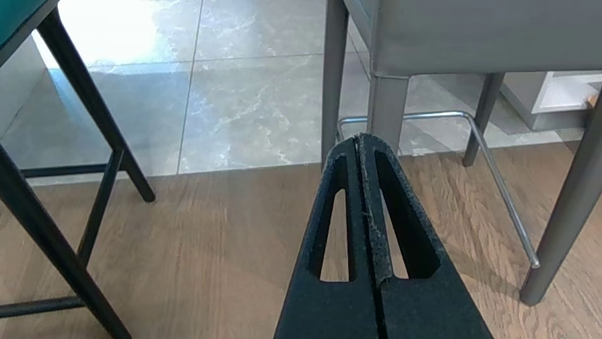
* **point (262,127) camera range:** 1297mm
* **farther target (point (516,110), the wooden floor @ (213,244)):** point (516,110)
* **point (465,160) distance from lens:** 1151mm
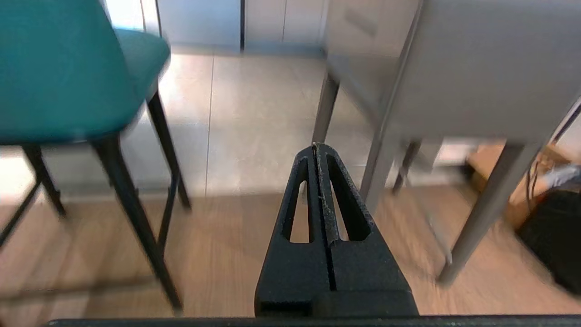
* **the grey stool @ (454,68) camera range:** 477mm
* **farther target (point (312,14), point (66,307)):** point (312,14)
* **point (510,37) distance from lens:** 457mm
